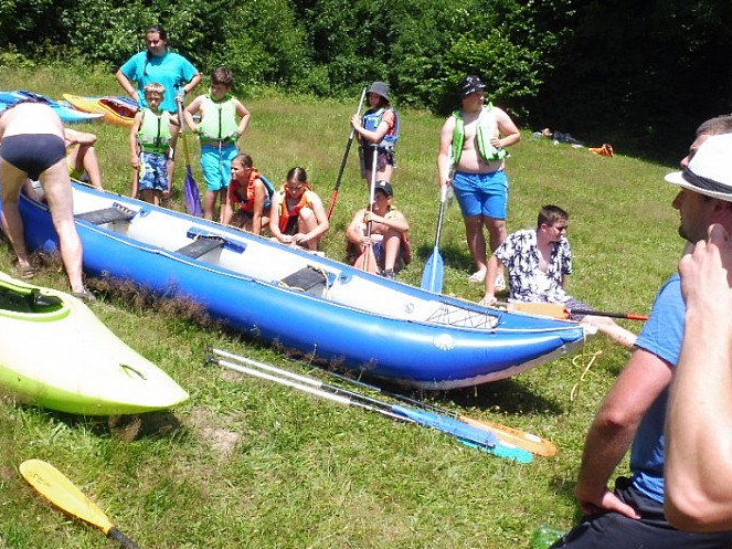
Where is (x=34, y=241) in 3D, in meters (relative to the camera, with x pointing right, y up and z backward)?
(-2.50, 0.25, -5.32)

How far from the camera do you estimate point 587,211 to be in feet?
33.6

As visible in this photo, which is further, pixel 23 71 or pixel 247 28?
pixel 247 28

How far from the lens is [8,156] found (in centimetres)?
468

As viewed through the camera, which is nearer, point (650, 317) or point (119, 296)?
point (650, 317)

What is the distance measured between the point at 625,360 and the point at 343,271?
2099 millimetres

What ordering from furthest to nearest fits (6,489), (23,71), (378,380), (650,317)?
(23,71), (378,380), (6,489), (650,317)

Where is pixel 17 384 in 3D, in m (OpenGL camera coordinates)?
(-1.71, -0.54, -3.49)

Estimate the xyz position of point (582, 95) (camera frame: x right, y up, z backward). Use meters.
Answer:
(5.50, 4.57, -18.42)

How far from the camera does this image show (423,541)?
3273 mm

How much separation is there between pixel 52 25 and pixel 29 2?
2.58 ft

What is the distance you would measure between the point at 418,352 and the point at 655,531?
2.29m

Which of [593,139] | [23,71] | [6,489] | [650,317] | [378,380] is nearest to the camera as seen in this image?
[650,317]

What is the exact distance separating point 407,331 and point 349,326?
13.8 inches

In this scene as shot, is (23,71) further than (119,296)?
Yes

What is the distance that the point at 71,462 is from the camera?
3.30m

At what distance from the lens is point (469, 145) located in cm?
592

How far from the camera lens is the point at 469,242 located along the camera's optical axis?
21.3ft

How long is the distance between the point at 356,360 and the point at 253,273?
1.47 metres

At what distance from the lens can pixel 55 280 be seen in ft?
16.8

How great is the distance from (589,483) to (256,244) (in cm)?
401

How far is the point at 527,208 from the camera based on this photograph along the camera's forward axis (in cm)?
972

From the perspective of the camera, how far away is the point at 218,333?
4713 mm
